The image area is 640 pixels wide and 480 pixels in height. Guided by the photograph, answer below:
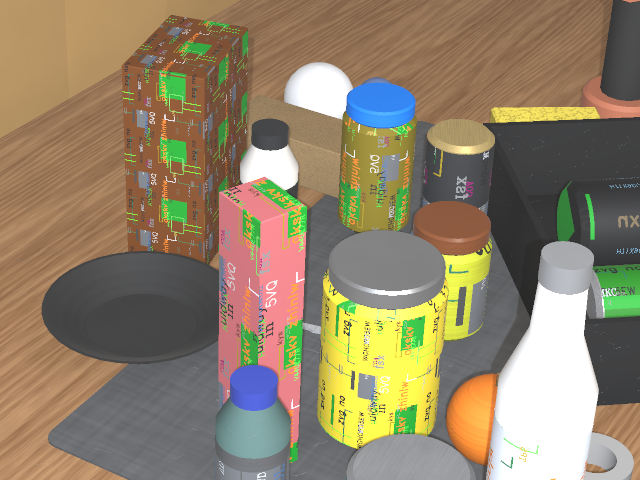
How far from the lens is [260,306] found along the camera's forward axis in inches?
38.35

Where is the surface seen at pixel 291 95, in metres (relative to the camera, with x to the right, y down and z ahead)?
(-0.027, -0.135, 1.442)

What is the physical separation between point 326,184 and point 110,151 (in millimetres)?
211

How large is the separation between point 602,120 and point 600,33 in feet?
1.193

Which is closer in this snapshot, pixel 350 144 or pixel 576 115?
pixel 350 144

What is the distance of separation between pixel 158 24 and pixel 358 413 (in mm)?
733

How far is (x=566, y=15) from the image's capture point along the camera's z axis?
68.00 inches

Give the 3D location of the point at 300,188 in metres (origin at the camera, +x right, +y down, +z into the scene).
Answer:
(-0.017, -0.046, 1.385)

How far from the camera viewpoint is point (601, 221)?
123.1 cm

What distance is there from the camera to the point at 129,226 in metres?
1.265

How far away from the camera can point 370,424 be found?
105.9 cm

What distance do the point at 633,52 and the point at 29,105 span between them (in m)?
0.586

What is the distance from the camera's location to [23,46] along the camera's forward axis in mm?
1484

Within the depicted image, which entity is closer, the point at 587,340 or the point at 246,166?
the point at 587,340

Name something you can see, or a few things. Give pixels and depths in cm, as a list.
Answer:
- box (183, 133): 120.2 cm
- plate (135, 307): 121.0 cm

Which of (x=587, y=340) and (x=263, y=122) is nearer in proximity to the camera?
(x=587, y=340)

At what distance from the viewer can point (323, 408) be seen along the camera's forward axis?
108.2 cm

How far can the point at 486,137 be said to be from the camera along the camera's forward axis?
3.918 ft
